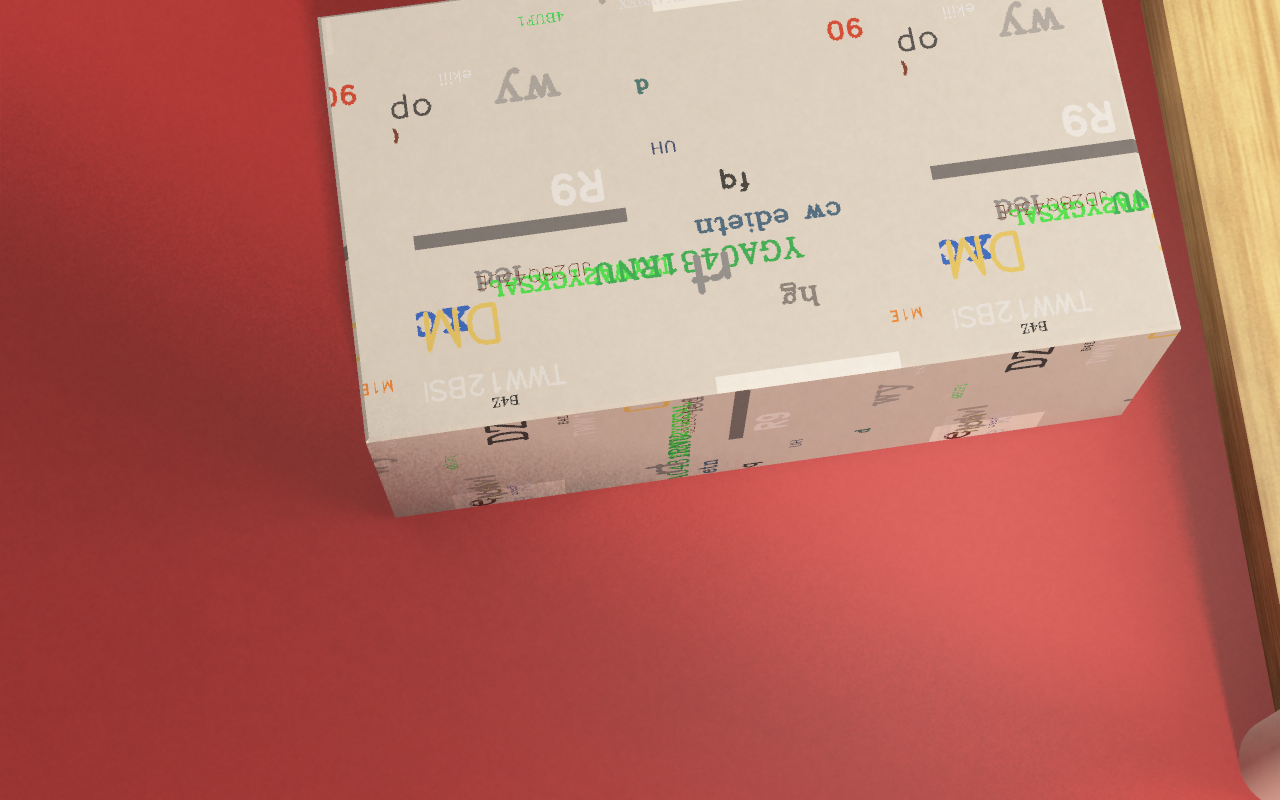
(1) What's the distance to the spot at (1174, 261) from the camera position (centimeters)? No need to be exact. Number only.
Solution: 51
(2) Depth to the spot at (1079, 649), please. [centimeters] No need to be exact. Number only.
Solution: 48
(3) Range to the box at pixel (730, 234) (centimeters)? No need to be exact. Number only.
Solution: 45
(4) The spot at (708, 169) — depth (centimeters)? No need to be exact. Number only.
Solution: 46
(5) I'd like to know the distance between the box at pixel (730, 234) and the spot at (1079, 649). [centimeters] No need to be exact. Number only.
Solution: 13
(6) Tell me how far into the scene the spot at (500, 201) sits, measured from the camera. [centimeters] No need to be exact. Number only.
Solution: 45
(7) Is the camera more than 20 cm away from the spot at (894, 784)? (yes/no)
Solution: Yes
